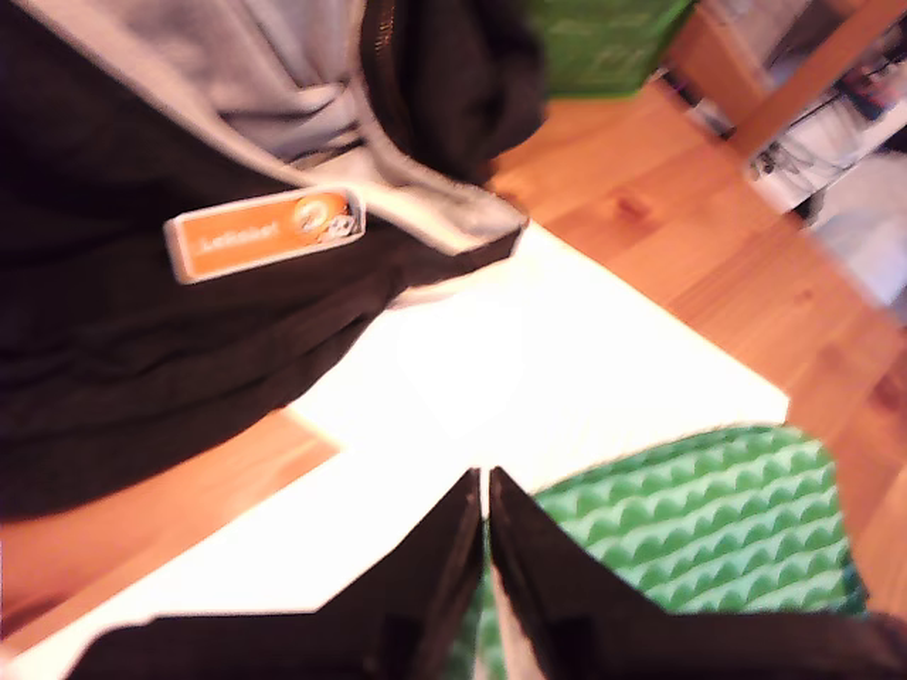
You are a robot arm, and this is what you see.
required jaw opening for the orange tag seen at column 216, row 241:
3.3cm
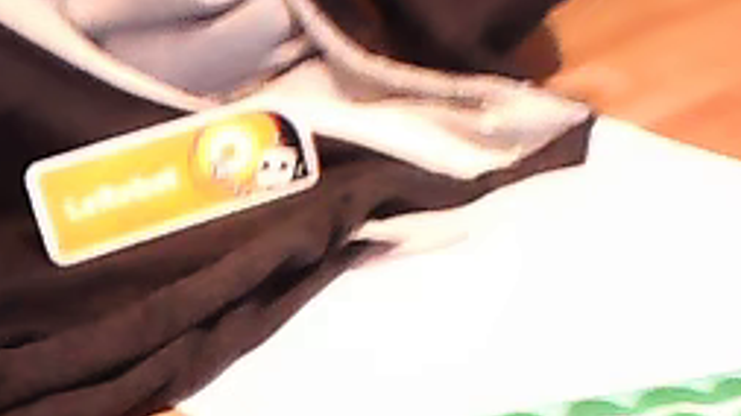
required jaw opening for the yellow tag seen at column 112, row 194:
3.7cm
